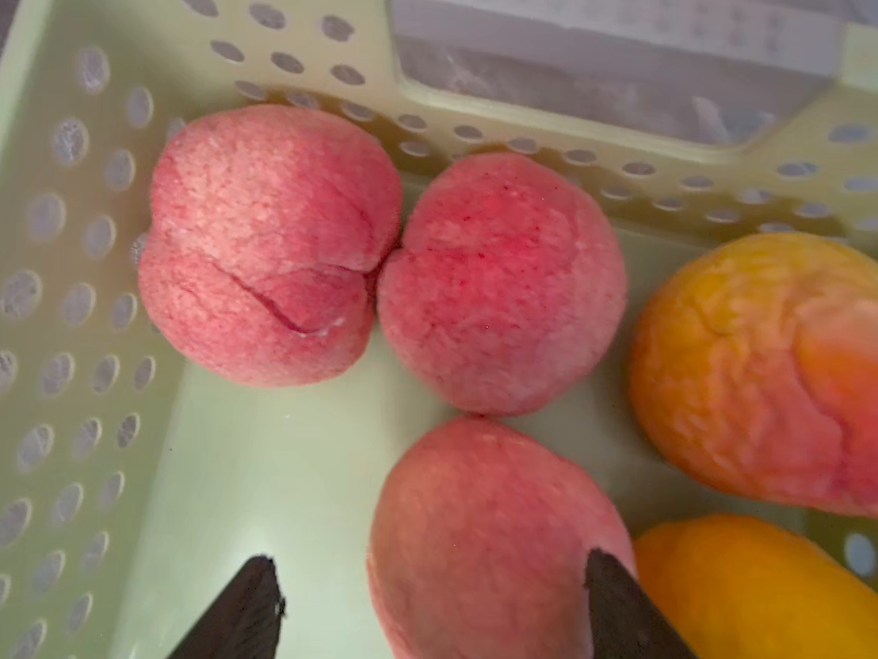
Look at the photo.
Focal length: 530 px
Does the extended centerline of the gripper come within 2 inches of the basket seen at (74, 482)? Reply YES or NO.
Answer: NO
